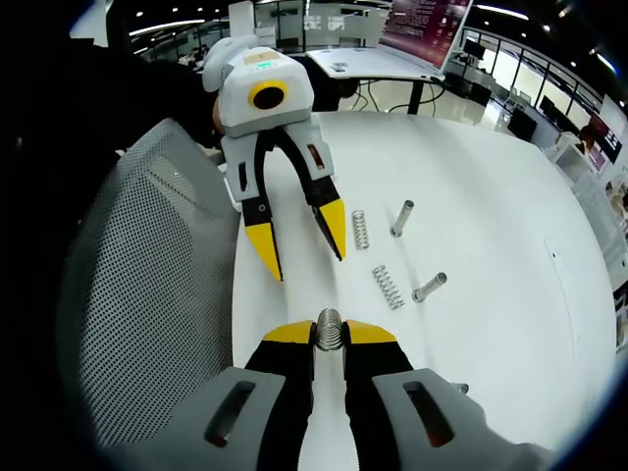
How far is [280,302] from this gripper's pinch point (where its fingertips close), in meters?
0.101

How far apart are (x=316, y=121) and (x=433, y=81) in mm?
347

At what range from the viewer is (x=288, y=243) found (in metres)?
0.254

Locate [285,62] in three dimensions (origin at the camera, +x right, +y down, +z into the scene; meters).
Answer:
(-0.024, -0.110, 0.099)

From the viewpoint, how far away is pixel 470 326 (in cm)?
18.1

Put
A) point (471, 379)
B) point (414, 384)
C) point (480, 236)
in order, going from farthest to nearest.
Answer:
point (480, 236)
point (471, 379)
point (414, 384)

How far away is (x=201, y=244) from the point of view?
233 mm

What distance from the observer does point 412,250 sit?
243mm

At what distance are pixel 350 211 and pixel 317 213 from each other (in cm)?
12.3

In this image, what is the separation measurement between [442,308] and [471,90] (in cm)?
497.0

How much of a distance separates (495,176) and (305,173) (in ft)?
1.489

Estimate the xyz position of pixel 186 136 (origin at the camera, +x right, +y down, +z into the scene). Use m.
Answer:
(-0.175, -0.124, 0.207)

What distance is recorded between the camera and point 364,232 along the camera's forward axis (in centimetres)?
25.9

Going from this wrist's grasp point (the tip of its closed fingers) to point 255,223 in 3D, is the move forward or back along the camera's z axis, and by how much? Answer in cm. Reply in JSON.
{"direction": "forward", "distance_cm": 3.1}

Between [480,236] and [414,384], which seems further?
[480,236]

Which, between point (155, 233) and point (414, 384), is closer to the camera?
point (414, 384)

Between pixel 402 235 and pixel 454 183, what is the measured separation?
0.176 meters

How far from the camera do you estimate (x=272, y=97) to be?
0.115m

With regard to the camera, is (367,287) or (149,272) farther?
(367,287)

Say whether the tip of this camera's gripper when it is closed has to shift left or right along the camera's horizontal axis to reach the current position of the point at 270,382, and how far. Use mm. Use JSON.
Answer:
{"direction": "left", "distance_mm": 20}

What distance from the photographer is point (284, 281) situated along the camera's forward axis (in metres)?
0.226

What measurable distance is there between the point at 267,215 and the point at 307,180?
4.5 centimetres

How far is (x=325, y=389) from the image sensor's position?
0.521 feet

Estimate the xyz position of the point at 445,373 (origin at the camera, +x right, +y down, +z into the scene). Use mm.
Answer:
(133, 151, 155)

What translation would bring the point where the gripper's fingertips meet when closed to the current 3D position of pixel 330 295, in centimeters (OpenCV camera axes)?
(0.5, 0.6, 9.1)

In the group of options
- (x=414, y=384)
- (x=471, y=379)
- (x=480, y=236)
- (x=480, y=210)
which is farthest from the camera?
(x=480, y=210)

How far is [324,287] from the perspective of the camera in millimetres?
222
